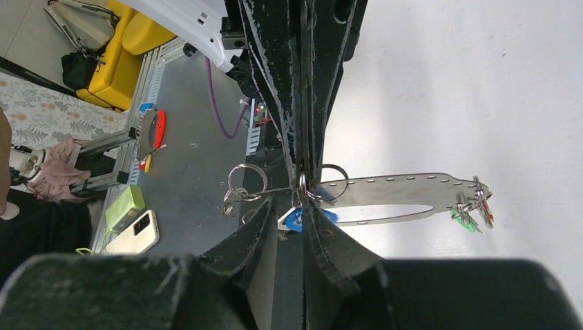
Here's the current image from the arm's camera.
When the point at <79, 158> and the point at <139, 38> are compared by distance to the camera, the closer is the point at <79, 158>.
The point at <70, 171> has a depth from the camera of 0.838 m.
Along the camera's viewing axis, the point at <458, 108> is 0.401 m out.
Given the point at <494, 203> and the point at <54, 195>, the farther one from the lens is the point at <54, 195>.
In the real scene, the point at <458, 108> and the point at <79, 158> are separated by 0.982 m, point to point.
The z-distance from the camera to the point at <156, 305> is 0.030 m.
